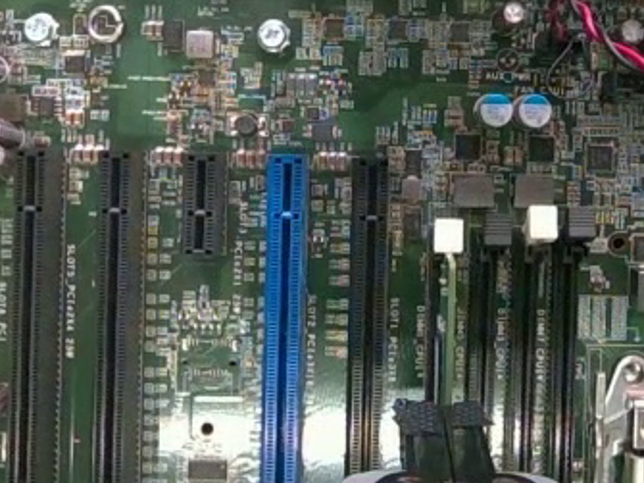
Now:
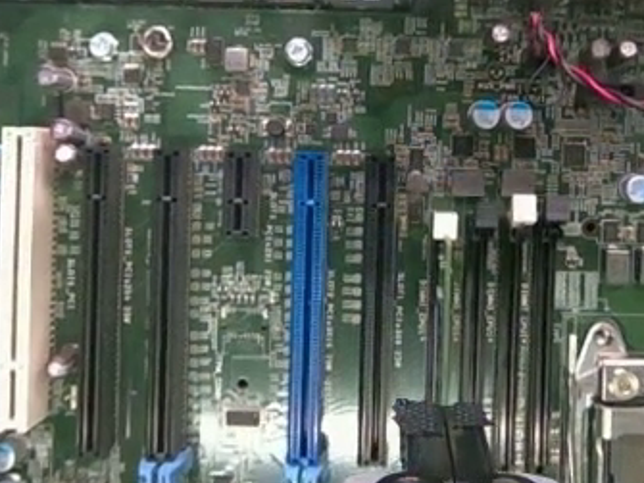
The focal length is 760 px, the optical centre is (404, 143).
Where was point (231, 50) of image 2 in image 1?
[193, 34]
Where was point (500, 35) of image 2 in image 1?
[513, 16]
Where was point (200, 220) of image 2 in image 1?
[157, 235]
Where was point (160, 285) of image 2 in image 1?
[108, 313]
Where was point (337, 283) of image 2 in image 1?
[319, 310]
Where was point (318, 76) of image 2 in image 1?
[296, 64]
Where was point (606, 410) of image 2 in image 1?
[638, 460]
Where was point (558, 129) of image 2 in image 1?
[581, 128]
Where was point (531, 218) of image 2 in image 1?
[551, 233]
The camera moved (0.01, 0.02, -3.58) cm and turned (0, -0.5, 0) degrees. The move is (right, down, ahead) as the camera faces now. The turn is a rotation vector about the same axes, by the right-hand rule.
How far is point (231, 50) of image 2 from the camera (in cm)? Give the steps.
Match in image 1: (193, 34)
Lens distortion: small
Corrected for the turn = (193, 34) rotated by (0, 0.5, 0) degrees = (200, 34)
Parallax in x = 200 − 231 = -31 px
Pixels from centre = 200 − 404 = -204 px
Depth = (focal length × move right − pixels from centre × move ahead) / parallax = (760 × 0.01 − (-204) × (-3.58)) / (-31) = (7.6 − 730.32) / (-31) = -722.72 / (-31) = 23.3 cm
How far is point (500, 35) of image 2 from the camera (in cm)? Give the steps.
Match in image 1: (513, 16)
Lens distortion: small
Corrected for the turn = (513, 16) rotated by (0, 0.5, 0) degrees = (520, 16)
Parallax in x = 520 − 500 = 20 px
Pixels from centre = 520 − 404 = 116 px
Depth = (focal length × move right − pixels from centre × move ahead) / parallax = (760 × 0.01 − 116 × (-3.58)) / 20 = (7.6 − (-415.28)) / 20 = 422.88 / 20 = 21.1 cm
